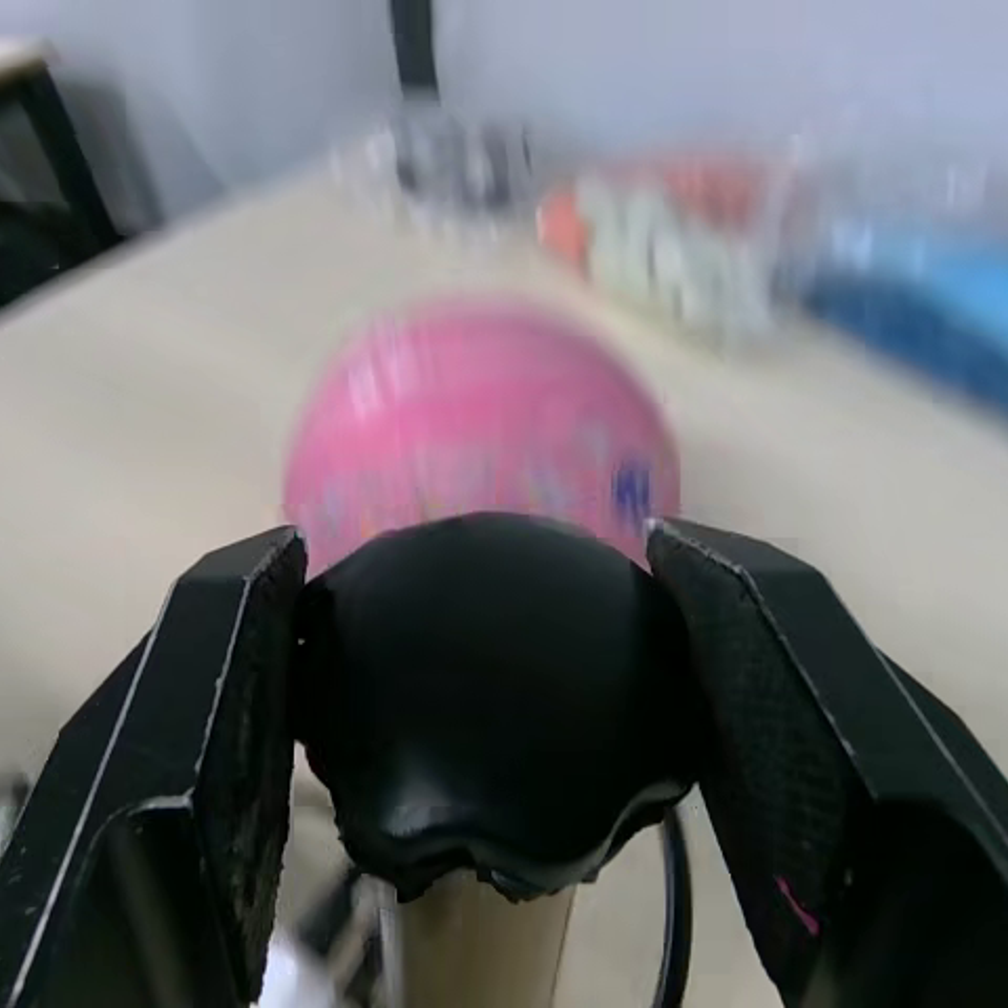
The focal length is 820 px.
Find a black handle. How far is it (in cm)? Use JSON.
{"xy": [490, 704], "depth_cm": 7.5}
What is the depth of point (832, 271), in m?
0.552
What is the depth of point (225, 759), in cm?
6.3
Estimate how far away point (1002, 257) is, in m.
0.519
